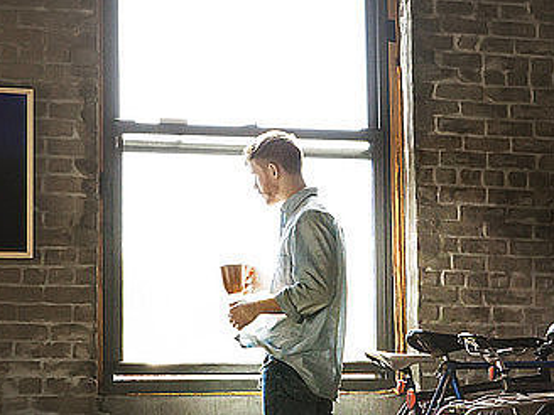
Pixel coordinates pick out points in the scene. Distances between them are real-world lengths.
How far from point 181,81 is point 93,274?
39.7 inches

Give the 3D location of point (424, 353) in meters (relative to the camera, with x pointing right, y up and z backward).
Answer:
(0.61, -0.60, -5.83)

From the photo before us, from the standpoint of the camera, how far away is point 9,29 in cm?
618

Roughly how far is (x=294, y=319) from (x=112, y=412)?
1.16 metres

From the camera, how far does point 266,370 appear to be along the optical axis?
18.2 ft

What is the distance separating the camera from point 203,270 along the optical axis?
6.44m

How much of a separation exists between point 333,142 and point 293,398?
1577 millimetres

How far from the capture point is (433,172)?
6621 mm

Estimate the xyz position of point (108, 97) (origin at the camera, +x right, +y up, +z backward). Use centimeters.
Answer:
(-76, 50, -643)

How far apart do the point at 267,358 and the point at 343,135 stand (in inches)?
57.7

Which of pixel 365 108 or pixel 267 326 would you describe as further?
pixel 365 108

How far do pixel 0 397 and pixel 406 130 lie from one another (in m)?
2.24

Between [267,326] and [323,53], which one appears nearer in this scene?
[267,326]

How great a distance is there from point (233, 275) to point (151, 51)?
146 cm

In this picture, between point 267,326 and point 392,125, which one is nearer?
point 267,326

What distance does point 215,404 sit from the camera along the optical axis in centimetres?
632

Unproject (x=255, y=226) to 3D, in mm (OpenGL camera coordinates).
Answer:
(-97, -89, -6521)

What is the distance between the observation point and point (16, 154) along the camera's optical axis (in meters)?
6.13

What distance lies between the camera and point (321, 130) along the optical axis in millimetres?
6626

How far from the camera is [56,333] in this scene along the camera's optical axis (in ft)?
20.0

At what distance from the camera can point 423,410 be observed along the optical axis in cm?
553
